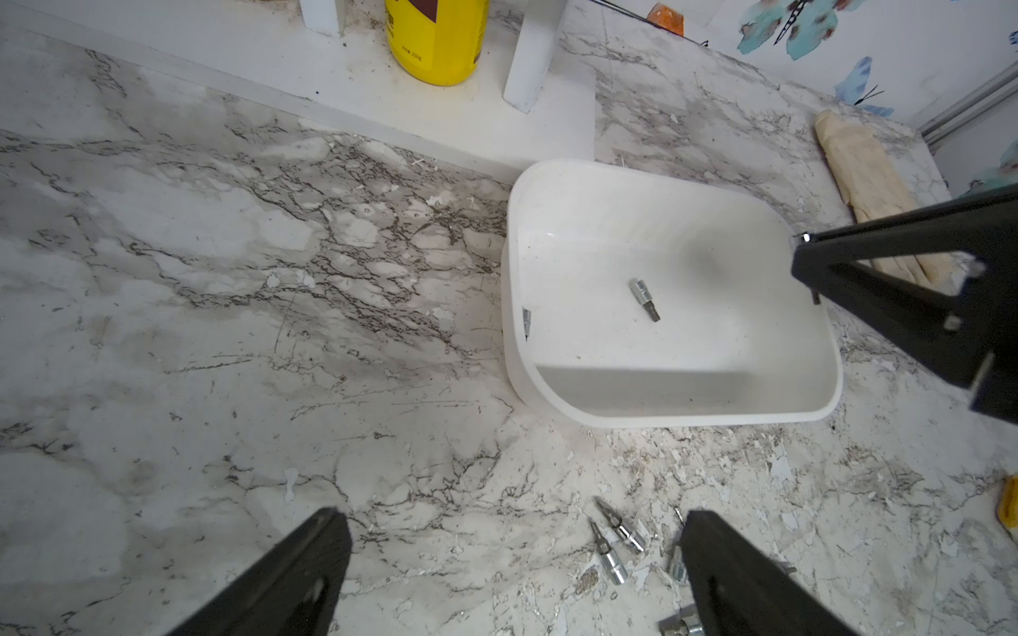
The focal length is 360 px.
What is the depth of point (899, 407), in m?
0.354
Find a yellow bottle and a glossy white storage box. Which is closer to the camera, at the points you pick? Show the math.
Yellow bottle: at (436, 29), depth ~ 24.4 cm
Glossy white storage box: at (737, 359), depth ~ 30.7 cm
Comparison: 24.4 < 30.7
Closer to the camera: yellow bottle
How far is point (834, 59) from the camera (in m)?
0.495
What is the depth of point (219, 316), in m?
0.205
